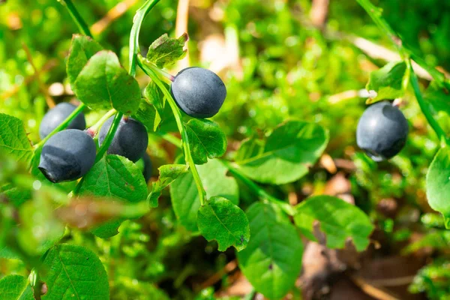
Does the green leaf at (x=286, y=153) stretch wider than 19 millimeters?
nope
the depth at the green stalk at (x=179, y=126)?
86 millimeters
